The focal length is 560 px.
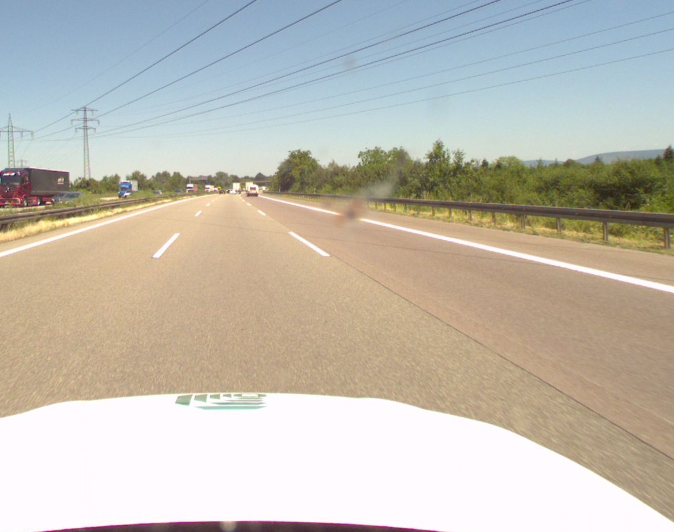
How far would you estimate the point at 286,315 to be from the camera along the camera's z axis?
677 centimetres

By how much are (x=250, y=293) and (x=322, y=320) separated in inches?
70.7

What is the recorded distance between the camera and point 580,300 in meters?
8.10

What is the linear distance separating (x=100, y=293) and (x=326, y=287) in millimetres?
3357

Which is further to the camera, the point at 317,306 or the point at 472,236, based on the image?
the point at 472,236

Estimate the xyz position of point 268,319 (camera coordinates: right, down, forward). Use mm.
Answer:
(-828, 599, 6509)

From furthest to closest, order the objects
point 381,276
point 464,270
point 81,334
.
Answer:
point 464,270
point 381,276
point 81,334

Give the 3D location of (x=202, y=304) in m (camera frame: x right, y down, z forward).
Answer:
(-1.81, 0.51, 7.33)

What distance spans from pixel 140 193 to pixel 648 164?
1642 inches

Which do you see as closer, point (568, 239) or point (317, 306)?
point (317, 306)

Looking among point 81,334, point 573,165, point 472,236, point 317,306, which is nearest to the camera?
point 81,334

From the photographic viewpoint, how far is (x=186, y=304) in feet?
23.7

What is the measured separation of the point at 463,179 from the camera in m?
36.5

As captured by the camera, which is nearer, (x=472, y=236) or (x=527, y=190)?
(x=472, y=236)

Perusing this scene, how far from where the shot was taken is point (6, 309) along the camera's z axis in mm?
6604

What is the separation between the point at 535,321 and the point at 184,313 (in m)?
3.88

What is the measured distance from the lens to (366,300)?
7.70 metres

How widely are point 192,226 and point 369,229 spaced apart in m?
6.86

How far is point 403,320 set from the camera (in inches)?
265

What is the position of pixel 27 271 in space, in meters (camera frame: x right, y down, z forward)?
(-5.83, 0.18, 9.71)

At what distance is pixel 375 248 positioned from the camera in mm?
14043

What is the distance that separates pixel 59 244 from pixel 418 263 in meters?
9.96

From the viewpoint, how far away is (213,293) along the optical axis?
311 inches
